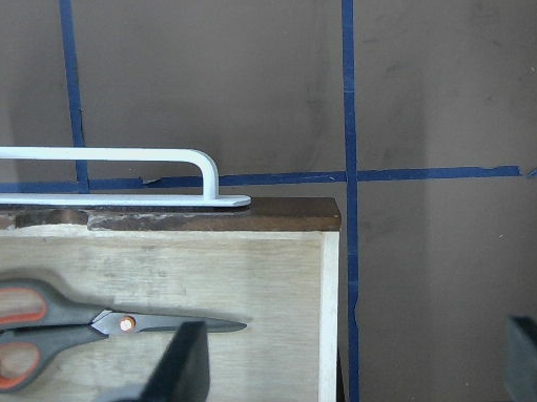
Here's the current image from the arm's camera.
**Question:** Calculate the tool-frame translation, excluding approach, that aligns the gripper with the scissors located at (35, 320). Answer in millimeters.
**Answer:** 203mm to the left, 72mm down.

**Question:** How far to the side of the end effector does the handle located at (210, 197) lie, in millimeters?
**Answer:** 77mm to the left.

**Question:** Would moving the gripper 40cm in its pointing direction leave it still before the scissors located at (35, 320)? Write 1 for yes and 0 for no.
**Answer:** 0

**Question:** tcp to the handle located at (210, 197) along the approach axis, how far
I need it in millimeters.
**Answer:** 139mm.

